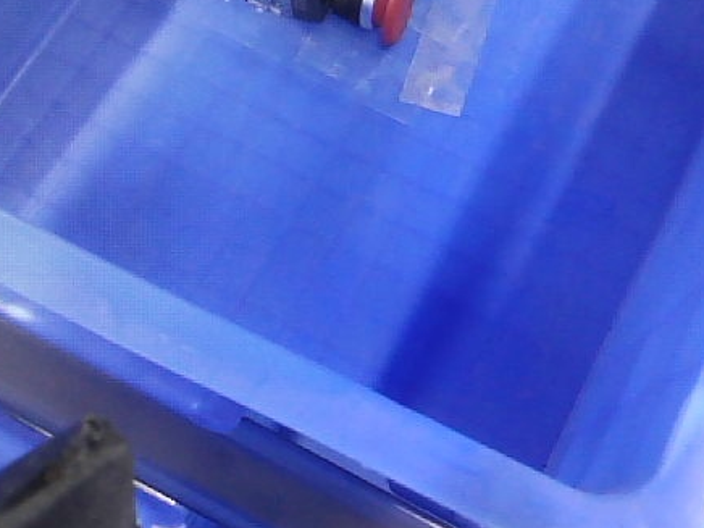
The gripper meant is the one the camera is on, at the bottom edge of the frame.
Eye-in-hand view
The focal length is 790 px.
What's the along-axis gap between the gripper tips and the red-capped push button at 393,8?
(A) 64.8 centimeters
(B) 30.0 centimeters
(B)
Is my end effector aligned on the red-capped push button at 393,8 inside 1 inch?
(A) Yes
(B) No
(B)
